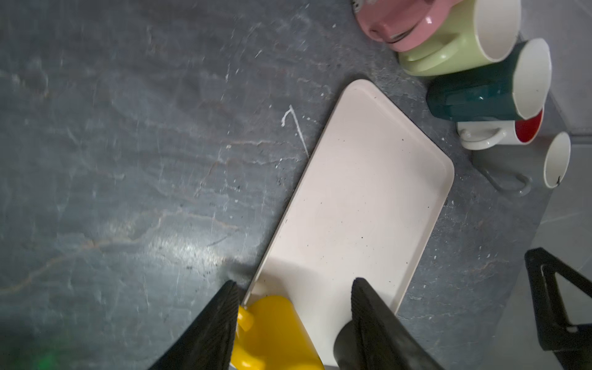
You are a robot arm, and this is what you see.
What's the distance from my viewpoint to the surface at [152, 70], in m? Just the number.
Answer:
0.196
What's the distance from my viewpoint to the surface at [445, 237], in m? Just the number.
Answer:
0.407
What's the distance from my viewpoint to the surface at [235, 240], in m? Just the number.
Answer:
0.247
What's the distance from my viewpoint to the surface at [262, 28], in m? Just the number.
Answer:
0.228
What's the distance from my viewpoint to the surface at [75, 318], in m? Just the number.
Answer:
0.198
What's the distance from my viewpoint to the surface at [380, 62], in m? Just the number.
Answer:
0.292
